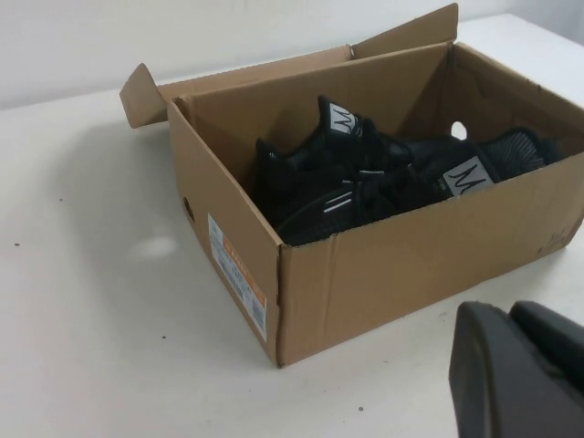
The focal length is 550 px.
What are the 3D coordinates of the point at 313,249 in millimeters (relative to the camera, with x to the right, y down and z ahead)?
(15, 11, 342)

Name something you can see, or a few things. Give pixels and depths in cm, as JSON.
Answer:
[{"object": "box", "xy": [411, 265], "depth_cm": 40.9}]

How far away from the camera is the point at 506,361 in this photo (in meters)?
0.084

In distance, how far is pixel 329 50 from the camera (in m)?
0.729

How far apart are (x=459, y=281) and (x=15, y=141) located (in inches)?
20.22

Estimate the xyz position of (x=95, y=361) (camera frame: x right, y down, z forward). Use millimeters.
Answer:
(-145, 98, 418)

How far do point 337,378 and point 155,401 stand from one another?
5.18 inches

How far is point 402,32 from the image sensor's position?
0.659m

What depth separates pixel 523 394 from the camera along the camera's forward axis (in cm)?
7.4

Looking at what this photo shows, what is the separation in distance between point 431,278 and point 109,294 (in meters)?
0.265

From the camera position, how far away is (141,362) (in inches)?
16.45

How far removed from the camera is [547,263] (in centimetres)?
50.7

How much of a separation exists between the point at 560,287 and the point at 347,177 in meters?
0.209

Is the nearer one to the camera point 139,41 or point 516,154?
point 516,154

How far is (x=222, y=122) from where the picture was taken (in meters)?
0.511

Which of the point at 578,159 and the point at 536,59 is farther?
the point at 536,59

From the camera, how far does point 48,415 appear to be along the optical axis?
38.4 cm

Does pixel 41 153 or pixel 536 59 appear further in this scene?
pixel 536 59
